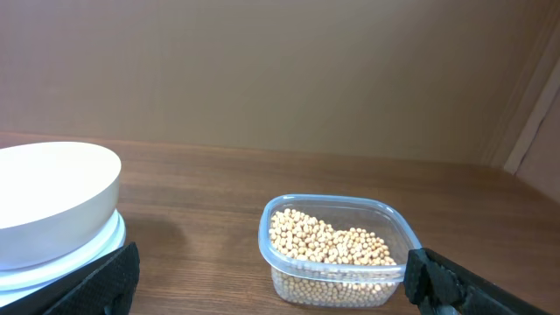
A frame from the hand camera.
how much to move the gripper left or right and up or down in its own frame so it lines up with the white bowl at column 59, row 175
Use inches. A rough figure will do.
left by 11 inches, then down by 4 inches
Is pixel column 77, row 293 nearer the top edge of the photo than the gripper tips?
no
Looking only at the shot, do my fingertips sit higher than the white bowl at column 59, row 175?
no
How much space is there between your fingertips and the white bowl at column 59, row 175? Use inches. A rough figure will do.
~15 inches
